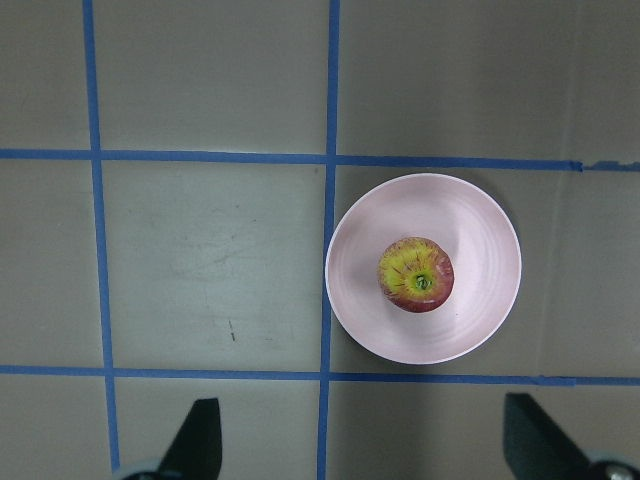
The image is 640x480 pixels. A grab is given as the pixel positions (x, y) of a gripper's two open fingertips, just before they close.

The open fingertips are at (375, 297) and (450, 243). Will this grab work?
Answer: Yes

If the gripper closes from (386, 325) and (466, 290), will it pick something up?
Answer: No

